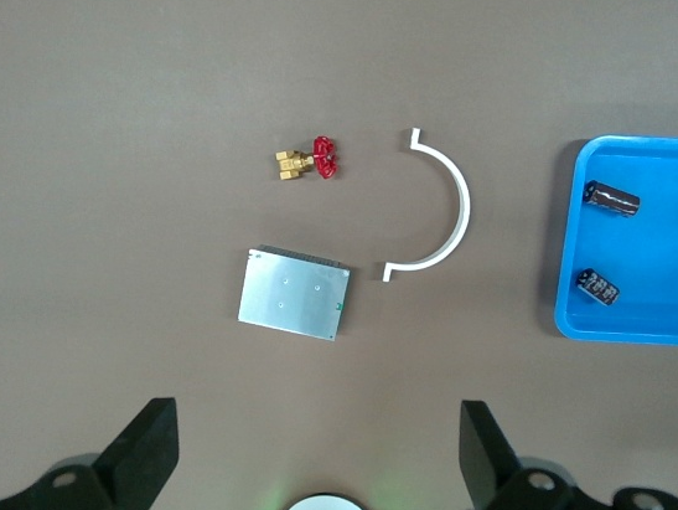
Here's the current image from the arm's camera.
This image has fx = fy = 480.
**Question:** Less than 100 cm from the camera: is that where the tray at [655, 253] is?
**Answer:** Yep

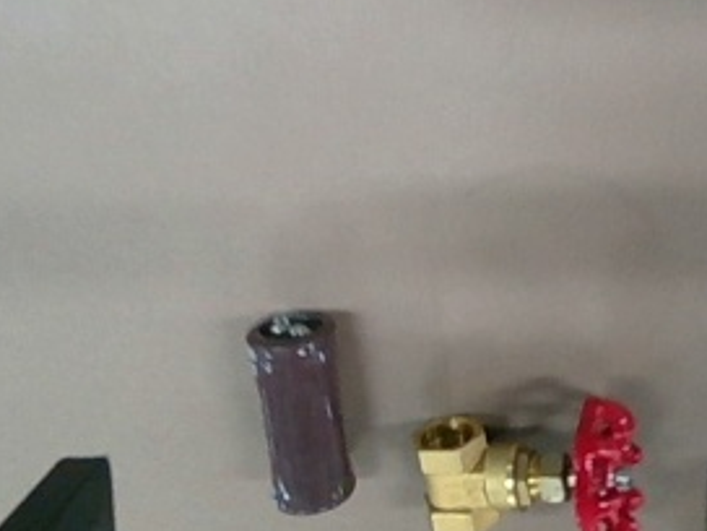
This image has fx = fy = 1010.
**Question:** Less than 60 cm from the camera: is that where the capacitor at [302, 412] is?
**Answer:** Yep

